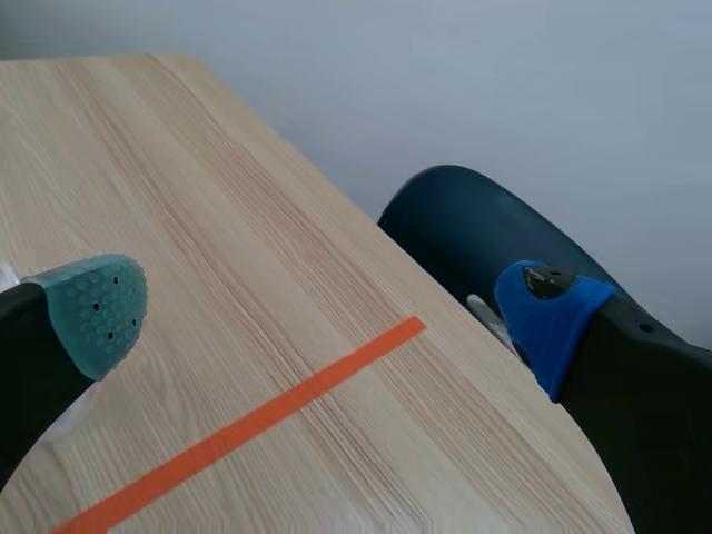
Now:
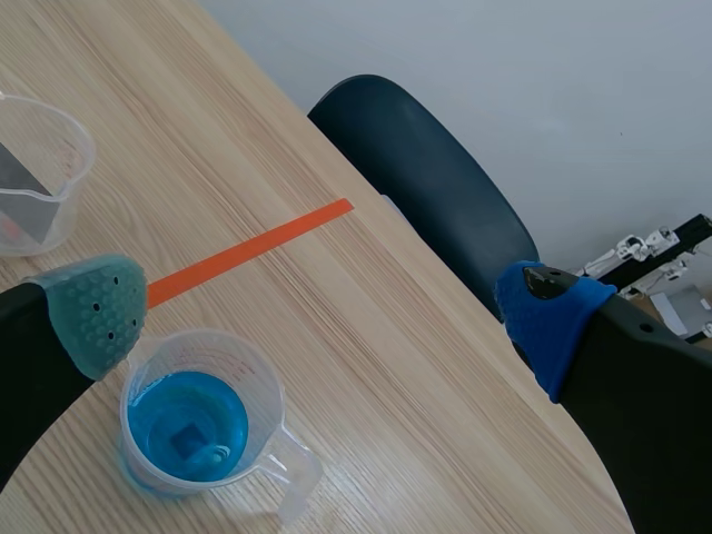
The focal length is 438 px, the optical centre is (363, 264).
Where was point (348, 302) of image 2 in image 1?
[413, 461]
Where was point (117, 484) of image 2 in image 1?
out of view
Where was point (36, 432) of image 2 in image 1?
on the gripper
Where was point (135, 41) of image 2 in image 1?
[199, 177]
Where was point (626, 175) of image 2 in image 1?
out of view
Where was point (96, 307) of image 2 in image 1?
on the gripper
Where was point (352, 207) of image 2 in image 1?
[423, 326]
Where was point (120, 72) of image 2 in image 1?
[179, 212]
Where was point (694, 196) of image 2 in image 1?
out of view
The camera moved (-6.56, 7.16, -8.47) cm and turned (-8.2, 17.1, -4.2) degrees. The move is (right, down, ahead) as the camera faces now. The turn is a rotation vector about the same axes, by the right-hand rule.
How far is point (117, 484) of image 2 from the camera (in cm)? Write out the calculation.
Same point in image 1: out of view, so can't triangulate
Depth ~ 27.8 cm
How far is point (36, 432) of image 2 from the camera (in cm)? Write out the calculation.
Same point in image 1: it moves with the camera, so can't triangulate
Depth ~ 8.2 cm
